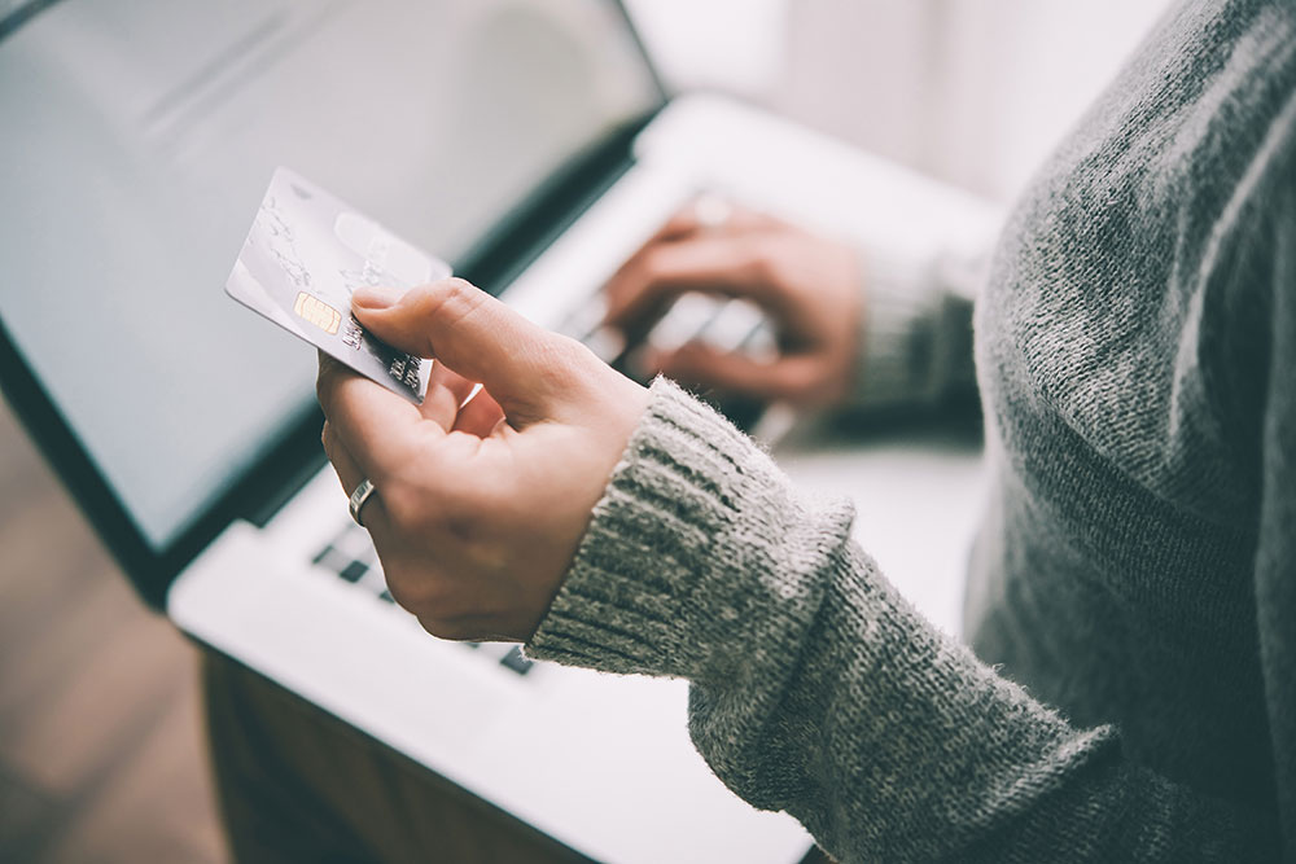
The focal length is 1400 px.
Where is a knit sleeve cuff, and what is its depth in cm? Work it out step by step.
Position in the image: (687, 552)
Edges: (583, 663), (770, 459)
Apparent size = sqrt((770 - 583)^2 + (663 - 459)^2) = 277 px
Actual size: about 7.7 cm
Depth = focal length * actual size / apparent size = 1400 * 7.7 / 277 = 38.9 cm
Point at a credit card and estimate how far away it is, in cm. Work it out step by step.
Position in the image: (327, 275)
Edges: (262, 202), (425, 389)
Apparent size = sqrt((425 - 262)^2 + (389 - 202)^2) = 248 px
Actual size: about 7.2 cm
Depth = focal length * actual size / apparent size = 1400 * 7.2 / 248 = 40.6 cm
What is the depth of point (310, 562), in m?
0.536
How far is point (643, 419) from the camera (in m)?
0.387
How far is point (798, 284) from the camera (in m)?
0.607
